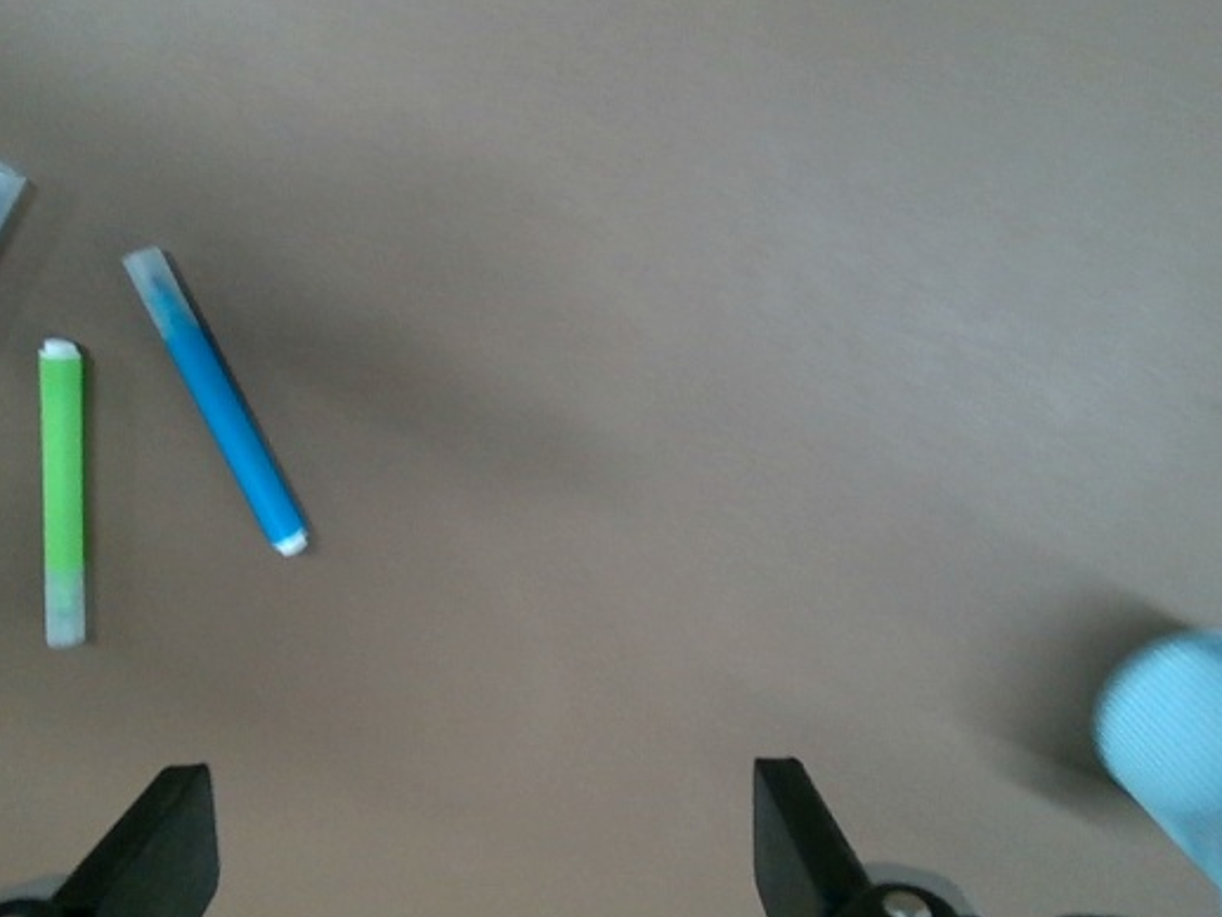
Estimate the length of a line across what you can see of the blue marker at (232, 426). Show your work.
Real size ~ 13.4 cm
Edges: (141, 251), (300, 555)
Size in the image = sqrt((300 - 141)**2 + (555 - 251)**2) = 343 px
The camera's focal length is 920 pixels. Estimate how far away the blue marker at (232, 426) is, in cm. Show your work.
Distance = focal length * real size / size in the image = 920 * 13.4 / 343 = 35.9 cm
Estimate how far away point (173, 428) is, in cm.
37.5
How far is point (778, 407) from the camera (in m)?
0.352
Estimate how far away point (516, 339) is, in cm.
35.5
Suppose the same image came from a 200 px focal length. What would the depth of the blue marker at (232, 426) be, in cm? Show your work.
Distance = focal length * real size / size in the image = 200 * 13.4 / 343 = 7.8 cm
